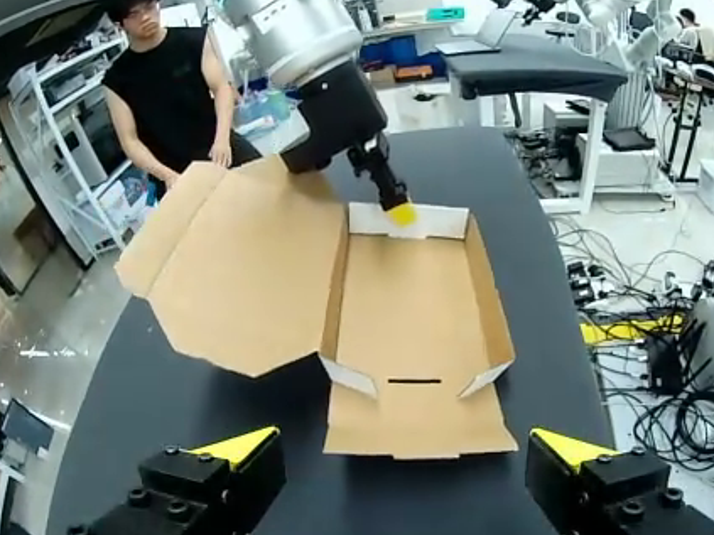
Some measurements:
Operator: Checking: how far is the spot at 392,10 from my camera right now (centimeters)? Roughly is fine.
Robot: Around 357cm
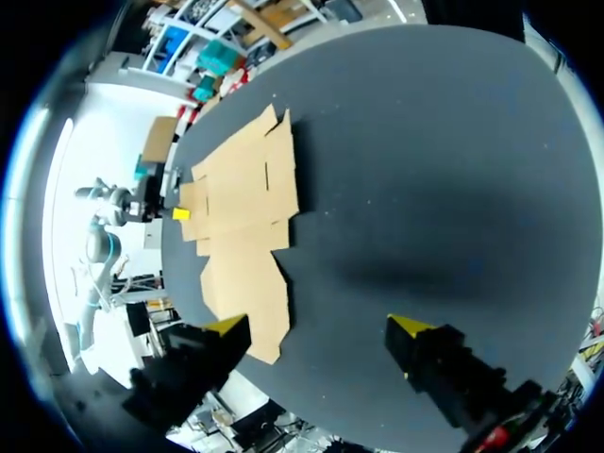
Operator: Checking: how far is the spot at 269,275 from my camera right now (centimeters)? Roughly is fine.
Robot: Around 27cm
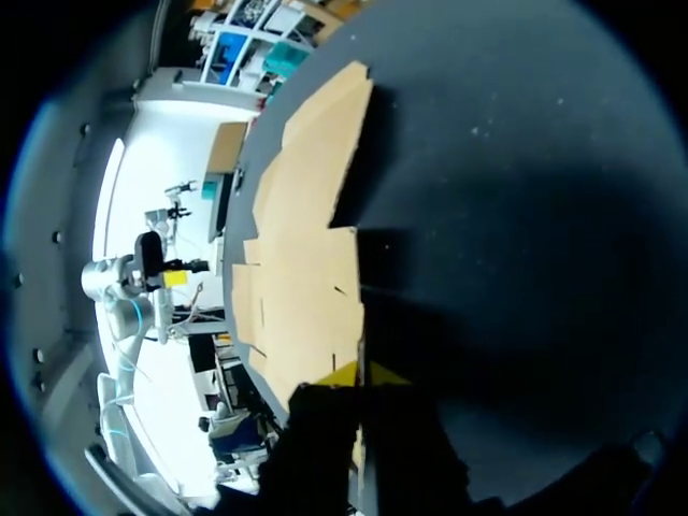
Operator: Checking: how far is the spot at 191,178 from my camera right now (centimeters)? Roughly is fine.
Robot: Around 222cm
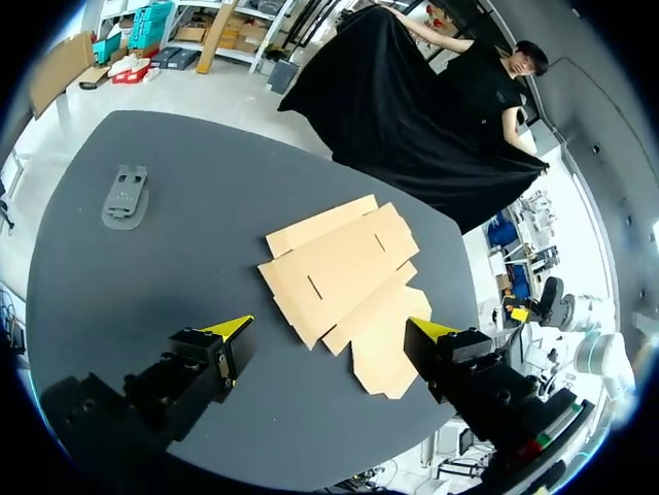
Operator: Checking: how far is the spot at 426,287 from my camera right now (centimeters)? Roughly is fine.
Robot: Around 50cm
